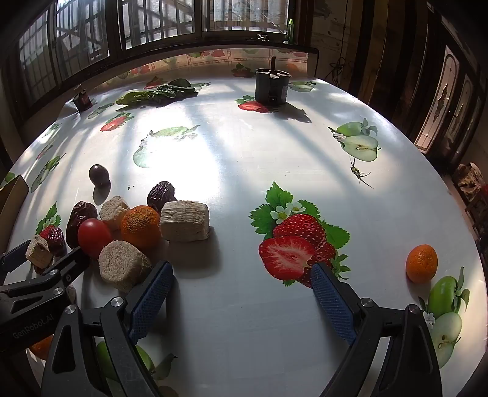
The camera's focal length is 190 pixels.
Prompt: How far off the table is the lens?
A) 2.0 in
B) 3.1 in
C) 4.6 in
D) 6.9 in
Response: C) 4.6 in

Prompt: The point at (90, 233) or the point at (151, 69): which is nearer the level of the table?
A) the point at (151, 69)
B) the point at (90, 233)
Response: B) the point at (90, 233)

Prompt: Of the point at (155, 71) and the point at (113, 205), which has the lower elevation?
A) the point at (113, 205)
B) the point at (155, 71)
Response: A) the point at (113, 205)

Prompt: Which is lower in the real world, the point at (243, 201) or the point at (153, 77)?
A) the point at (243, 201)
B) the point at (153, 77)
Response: A) the point at (243, 201)

